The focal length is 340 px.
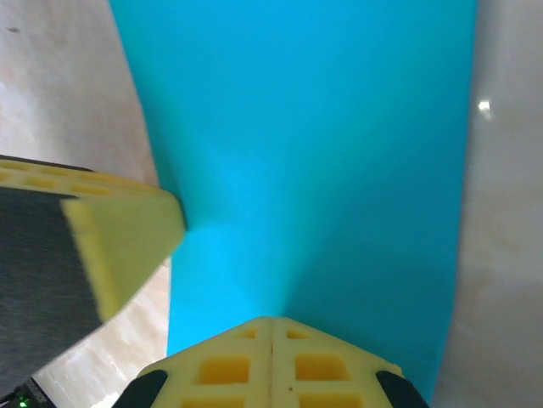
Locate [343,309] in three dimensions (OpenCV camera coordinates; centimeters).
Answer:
(1.9, 2.6, 8.6)

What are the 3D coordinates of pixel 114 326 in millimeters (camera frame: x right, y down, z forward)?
(-87, 66, 183)

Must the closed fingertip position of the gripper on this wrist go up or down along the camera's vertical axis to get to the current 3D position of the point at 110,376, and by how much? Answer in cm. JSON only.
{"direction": "down", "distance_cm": 7.3}

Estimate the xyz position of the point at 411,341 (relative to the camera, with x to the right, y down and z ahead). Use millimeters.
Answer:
(33, 31, 78)

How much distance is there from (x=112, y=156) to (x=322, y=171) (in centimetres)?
9.3

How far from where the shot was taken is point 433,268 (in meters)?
0.070

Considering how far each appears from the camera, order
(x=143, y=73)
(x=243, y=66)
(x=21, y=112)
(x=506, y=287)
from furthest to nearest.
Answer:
(x=21, y=112)
(x=143, y=73)
(x=243, y=66)
(x=506, y=287)

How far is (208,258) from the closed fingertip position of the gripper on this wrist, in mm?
35

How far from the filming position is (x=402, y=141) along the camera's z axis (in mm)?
66

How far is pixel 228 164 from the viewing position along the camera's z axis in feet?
0.313

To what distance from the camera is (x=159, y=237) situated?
0.100m

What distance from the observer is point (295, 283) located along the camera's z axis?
94 mm

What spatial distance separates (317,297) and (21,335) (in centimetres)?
7.2

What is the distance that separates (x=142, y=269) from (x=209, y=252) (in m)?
0.025

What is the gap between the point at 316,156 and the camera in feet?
0.257

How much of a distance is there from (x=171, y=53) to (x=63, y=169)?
5.0 cm

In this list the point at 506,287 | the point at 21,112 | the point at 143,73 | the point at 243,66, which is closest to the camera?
the point at 506,287

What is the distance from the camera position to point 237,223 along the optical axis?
10.0 cm

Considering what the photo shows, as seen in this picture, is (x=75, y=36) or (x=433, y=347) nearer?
(x=433, y=347)

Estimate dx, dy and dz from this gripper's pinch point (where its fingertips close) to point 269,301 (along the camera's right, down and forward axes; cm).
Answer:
(-0.1, -0.7, 0.9)

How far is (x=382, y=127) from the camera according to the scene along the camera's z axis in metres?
0.067

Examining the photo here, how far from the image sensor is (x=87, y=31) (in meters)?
0.117

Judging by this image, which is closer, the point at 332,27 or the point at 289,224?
the point at 332,27

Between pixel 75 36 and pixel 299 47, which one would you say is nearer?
pixel 299 47

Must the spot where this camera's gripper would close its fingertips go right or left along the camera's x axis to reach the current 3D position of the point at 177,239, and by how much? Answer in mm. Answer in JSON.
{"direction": "left", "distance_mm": 32}

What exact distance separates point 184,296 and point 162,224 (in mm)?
41

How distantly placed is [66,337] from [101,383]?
187 mm
